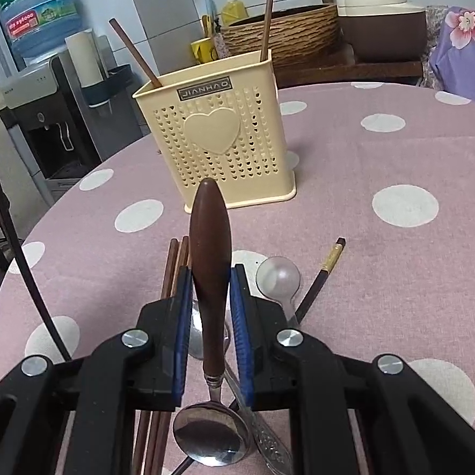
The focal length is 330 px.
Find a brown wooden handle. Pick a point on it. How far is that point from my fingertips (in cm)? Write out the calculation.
Where the fingertips would meet: at (213, 282), depth ≈ 12.9 cm
Brown wooden handle: at (209, 220), depth ≈ 10.8 cm
Ahead = object depth − fingertip depth = 10.8 − 12.9 = -2.1 cm
Right of the fingertips ≈ -0.2 cm
Down from the fingertips ≈ -2.7 cm
Distance = √(ahead² + right² + down²) = √((-2.1)² + (-0.2)² + (-2.7)²) = 3.4 cm
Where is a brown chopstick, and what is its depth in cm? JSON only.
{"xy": [143, 434], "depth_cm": 17.9}
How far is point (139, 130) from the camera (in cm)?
121.8
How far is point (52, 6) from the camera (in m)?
0.845
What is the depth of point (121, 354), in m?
0.069
